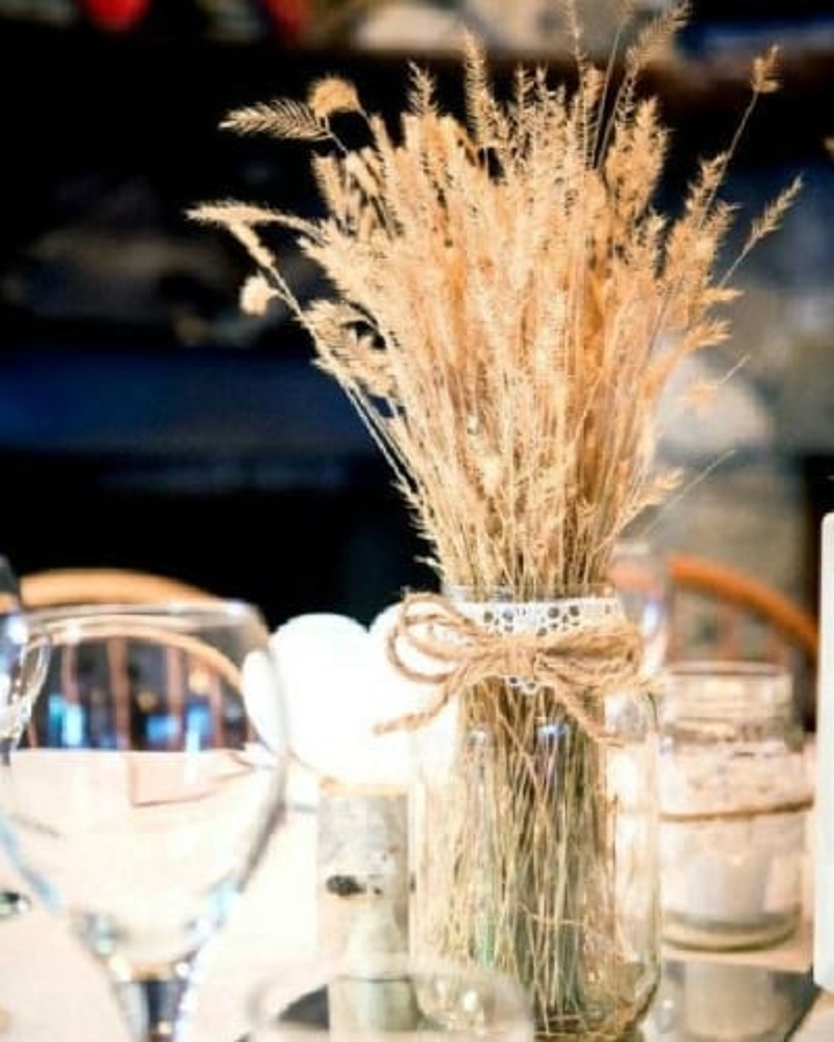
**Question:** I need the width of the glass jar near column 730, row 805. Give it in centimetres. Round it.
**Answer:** approx. 7 centimetres

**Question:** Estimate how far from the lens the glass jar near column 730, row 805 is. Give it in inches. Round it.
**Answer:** approx. 47 inches

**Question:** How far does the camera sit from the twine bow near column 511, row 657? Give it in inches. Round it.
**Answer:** approx. 41 inches

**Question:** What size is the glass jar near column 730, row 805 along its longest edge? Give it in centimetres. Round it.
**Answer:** approx. 13 centimetres

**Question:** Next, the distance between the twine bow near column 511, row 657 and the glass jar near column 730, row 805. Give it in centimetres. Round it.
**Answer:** approx. 19 centimetres

